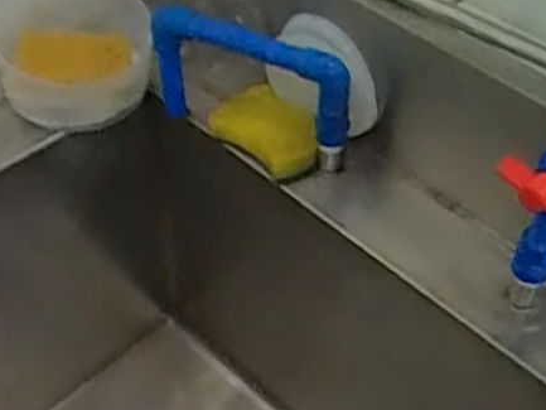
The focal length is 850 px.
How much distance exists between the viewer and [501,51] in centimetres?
61.3

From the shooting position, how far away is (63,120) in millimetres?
757

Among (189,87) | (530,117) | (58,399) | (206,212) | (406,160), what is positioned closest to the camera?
(530,117)

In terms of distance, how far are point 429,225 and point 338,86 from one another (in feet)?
0.50

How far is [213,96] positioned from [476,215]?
0.880 ft

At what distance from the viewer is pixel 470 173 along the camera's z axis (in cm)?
68.7

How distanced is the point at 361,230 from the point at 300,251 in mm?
179

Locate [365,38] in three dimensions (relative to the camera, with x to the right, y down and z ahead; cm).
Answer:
(7.0, -12.6, 64.4)

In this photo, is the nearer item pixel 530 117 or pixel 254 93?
pixel 530 117

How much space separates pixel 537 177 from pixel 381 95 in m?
0.20

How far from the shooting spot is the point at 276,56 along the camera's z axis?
2.168 feet

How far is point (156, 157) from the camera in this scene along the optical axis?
0.85m

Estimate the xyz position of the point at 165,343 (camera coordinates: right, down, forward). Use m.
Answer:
(-0.132, 0.172, 1.064)

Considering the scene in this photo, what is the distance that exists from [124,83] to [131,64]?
0.120ft

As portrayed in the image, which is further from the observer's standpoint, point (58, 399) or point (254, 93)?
point (58, 399)

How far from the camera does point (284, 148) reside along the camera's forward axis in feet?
2.41

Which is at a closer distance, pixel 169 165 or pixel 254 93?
pixel 254 93

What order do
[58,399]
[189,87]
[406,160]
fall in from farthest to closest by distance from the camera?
[58,399]
[189,87]
[406,160]

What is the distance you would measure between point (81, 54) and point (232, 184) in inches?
7.52

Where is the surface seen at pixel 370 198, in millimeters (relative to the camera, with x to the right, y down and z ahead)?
(86, -6, 753)

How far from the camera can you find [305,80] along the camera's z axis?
692 millimetres

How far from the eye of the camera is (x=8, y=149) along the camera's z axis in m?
0.73

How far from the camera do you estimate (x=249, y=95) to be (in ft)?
2.50
